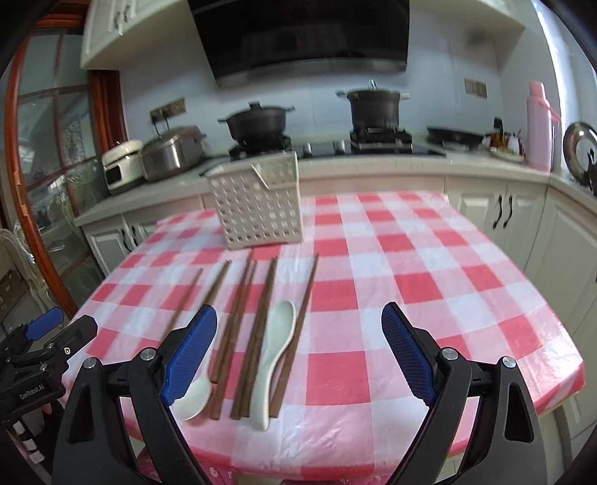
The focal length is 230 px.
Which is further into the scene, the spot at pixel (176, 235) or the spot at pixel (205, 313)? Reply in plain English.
It would be the spot at pixel (176, 235).
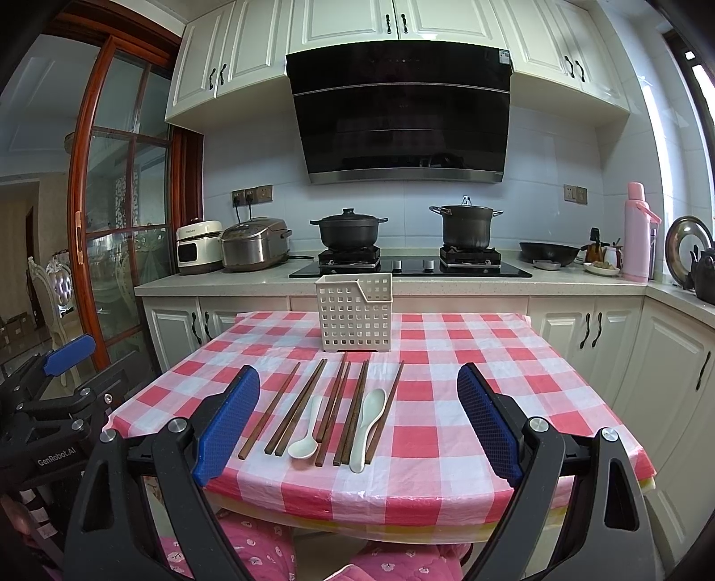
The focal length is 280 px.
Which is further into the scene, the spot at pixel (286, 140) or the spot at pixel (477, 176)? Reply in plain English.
It would be the spot at pixel (286, 140).
